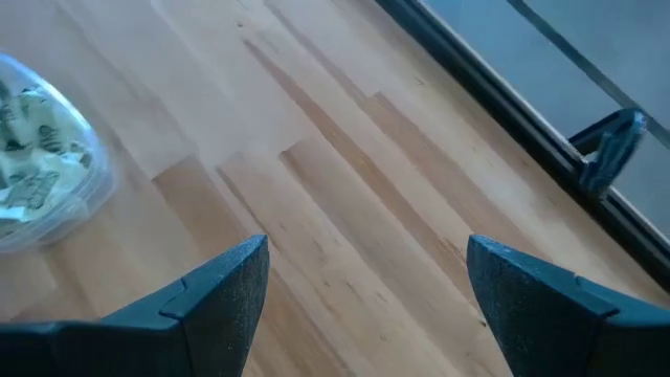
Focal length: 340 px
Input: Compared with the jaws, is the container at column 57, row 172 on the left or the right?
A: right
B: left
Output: B
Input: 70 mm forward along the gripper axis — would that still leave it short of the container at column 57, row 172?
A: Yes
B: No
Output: A
